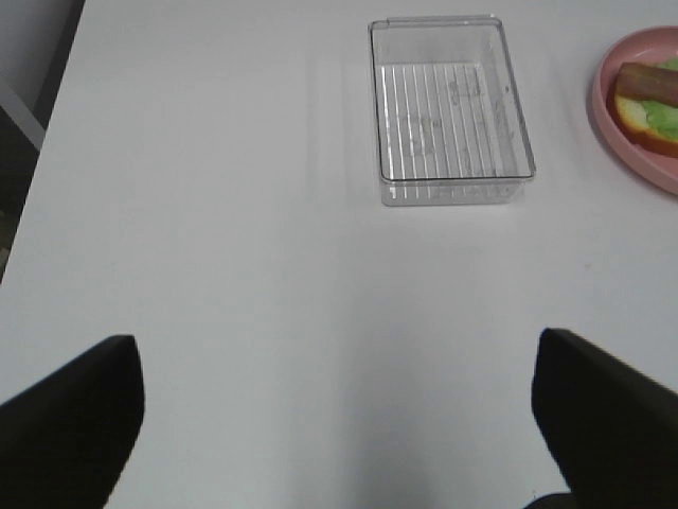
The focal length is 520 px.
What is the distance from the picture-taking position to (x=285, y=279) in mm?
452

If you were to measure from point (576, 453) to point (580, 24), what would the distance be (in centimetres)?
60.7

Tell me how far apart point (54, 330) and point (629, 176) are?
532 millimetres

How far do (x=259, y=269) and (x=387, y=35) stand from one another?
274 millimetres

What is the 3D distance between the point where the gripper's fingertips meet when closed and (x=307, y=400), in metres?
0.302

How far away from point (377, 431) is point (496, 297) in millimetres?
150

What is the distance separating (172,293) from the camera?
1.461 ft

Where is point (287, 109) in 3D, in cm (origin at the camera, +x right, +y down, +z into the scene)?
(-5.1, -12.5, 53.7)

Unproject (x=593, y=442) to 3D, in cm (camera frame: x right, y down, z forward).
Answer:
(4.8, 3.9, 9.8)

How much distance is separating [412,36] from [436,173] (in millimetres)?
149

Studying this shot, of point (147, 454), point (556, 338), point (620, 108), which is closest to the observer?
point (556, 338)

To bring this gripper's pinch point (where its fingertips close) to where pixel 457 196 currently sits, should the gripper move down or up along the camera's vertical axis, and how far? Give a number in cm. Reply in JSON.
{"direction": "up", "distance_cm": 6.3}

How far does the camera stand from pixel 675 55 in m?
0.557

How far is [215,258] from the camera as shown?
1.511ft

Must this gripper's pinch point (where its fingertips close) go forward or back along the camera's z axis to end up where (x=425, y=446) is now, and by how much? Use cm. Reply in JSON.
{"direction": "forward", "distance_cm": 27.0}

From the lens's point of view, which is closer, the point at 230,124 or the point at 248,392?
the point at 248,392

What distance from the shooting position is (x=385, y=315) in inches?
17.25

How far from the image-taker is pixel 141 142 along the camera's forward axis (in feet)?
1.697

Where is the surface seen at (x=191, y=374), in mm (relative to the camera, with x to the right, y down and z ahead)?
(-115, 113, 414)

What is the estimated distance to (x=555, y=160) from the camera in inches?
20.17

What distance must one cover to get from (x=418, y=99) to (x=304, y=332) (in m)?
0.273

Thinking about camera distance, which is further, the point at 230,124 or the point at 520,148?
the point at 230,124

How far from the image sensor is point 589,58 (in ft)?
1.876

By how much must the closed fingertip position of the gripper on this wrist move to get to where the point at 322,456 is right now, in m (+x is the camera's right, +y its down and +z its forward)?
(-0.010, 0.134, 0.266)

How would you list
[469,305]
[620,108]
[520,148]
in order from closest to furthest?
[469,305]
[520,148]
[620,108]

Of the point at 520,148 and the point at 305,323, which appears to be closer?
the point at 305,323

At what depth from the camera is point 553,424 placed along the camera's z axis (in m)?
0.112
